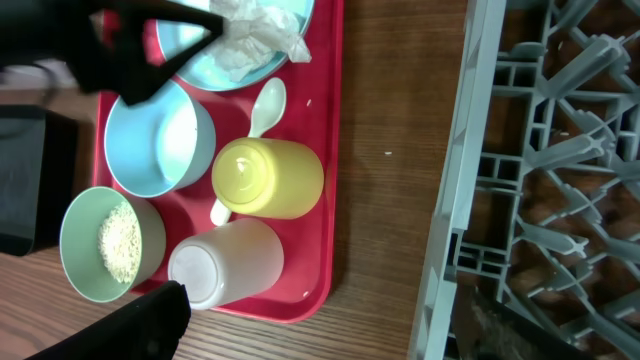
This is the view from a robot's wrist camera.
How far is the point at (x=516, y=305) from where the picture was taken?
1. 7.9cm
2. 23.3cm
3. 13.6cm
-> 2
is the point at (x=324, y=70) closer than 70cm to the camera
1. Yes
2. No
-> 1
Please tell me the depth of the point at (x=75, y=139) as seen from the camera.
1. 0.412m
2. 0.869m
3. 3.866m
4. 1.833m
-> 1
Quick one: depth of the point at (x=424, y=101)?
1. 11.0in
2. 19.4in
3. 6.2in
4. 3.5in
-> 1
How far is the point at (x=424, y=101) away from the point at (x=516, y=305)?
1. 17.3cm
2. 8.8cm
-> 1
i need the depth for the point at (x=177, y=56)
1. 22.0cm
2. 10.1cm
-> 1
